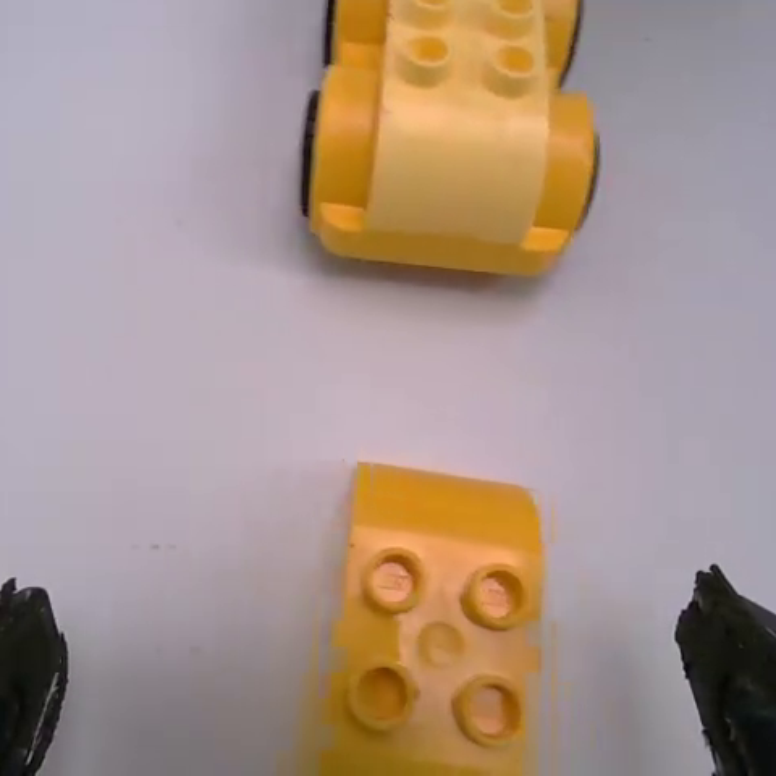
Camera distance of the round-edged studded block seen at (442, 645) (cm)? 9.3
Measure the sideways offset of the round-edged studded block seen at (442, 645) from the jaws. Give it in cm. right: 1.2
